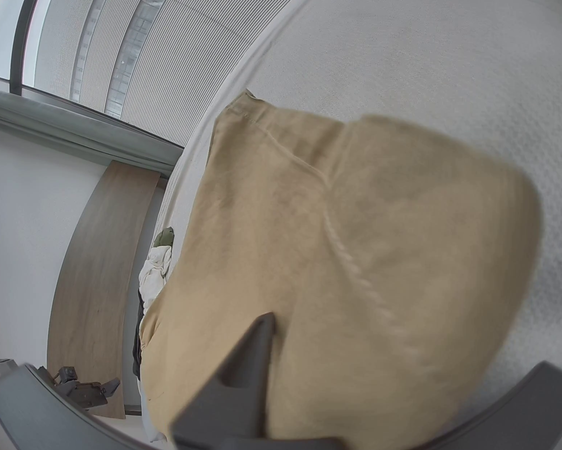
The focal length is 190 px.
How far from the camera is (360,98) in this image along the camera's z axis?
0.082 metres

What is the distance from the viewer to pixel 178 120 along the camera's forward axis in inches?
40.47

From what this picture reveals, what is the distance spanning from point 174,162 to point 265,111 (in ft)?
4.310

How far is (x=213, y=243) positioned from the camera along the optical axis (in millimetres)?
131

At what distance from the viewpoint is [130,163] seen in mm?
1061

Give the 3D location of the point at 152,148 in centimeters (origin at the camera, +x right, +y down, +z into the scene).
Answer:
(-85.3, -49.8, 104.2)

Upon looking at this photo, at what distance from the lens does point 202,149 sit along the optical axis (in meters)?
0.414

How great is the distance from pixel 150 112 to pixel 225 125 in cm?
129.6

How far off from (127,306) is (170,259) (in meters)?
0.690

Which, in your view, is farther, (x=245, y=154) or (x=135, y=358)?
(x=135, y=358)

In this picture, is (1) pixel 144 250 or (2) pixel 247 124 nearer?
(2) pixel 247 124

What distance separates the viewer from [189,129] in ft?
3.583

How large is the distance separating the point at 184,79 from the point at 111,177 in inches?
31.05

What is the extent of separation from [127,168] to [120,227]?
1.553 feet

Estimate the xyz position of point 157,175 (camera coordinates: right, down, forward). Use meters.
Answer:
(-0.915, -0.362, 1.211)

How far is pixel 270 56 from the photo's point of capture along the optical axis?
24.5cm

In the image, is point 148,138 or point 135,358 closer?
point 135,358

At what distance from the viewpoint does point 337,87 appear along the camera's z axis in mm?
99

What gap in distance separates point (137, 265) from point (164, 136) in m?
0.867

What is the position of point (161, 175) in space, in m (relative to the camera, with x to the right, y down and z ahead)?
(-0.885, -0.363, 1.224)

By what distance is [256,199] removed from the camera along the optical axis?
118 millimetres

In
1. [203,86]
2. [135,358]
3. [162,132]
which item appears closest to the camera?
[135,358]

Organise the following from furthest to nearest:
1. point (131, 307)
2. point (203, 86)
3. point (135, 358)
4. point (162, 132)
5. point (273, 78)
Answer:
point (162, 132) → point (203, 86) → point (131, 307) → point (135, 358) → point (273, 78)
